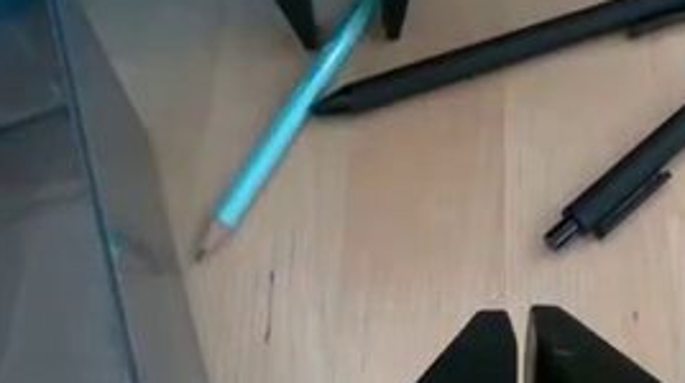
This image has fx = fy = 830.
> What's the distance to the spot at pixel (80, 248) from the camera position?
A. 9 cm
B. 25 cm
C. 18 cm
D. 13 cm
B.
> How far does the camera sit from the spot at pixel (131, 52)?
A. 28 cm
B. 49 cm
A.
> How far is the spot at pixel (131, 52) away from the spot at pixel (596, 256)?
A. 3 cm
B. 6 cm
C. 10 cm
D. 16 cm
D.
